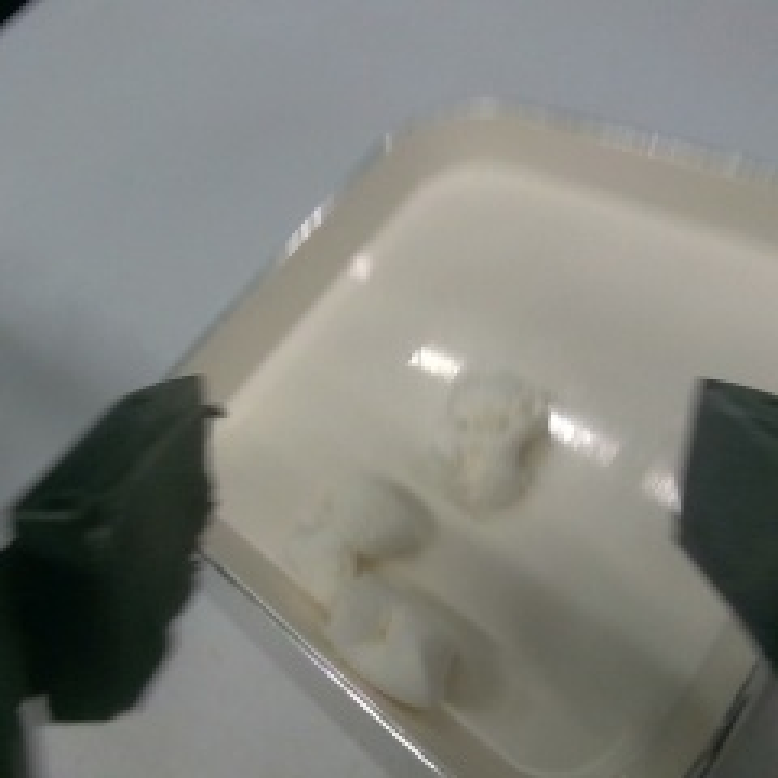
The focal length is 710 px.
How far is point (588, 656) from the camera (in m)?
0.141
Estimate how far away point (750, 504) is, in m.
0.083
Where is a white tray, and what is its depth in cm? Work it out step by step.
Pixel: (607, 260)
Opposite edges: (365, 707), (679, 147)
Span in pixels = √((679 − 365)² + (707 − 147)²) = 642 px
Real span ≈ 15.5 cm
Distance = focal length × real span / span in pixels = 710 × 15.5 / 642 = 17.1 cm
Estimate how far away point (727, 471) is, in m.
0.087
